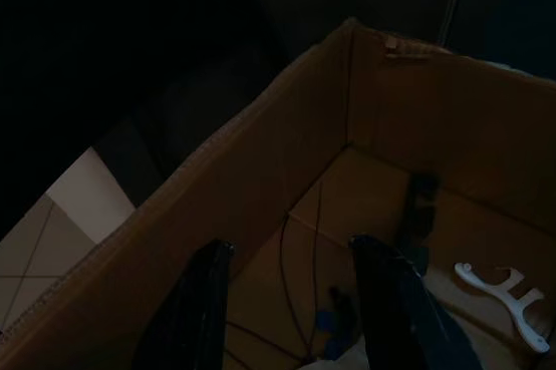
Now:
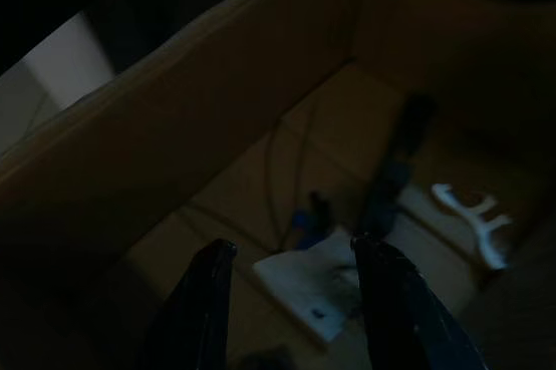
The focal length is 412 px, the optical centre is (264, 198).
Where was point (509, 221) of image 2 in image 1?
[541, 295]
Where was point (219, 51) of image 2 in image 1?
[223, 173]
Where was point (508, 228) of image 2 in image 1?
[542, 303]
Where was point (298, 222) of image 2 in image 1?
[323, 323]
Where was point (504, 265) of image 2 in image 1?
[548, 346]
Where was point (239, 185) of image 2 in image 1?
[257, 289]
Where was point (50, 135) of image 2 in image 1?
[66, 290]
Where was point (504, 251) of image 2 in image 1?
[544, 330]
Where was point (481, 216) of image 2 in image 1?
[511, 293]
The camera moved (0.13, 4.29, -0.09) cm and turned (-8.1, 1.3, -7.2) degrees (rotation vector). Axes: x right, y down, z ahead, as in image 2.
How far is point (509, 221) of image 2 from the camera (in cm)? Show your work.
In image 1: (541, 295)
Lens distortion: small
With the camera's turn undone = (541, 295) rotated by (8.1, -1.3, 7.2) degrees = (510, 266)
Parallax in y = 266 - 221 = 45 px
Pixels from centre = 266 - 198 = 68 px
Depth = (focal length * move down - pixels from centre * move ahead) / parallax = (412 * 4.29 - 68 * (-0.09)) / 45 = (1767.48 - (-6.12)) / 45 = 1773.6 / 45 = 39.4 cm
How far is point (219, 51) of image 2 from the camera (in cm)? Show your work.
In image 1: (223, 173)
Lens distortion: small
With the camera's turn undone = (223, 173) rotated by (8.1, -1.3, 7.2) degrees = (220, 108)
Parallax in y = 108 - 51 = 57 px
Pixels from centre = 108 - 198 = -90 px
Depth = (focal length * move down - pixels from centre * move ahead) / parallax = (412 * 4.29 - (-90) * (-0.09)) / 57 = (1767.48 - 8.1) / 57 = 1759.38 / 57 = 30.9 cm
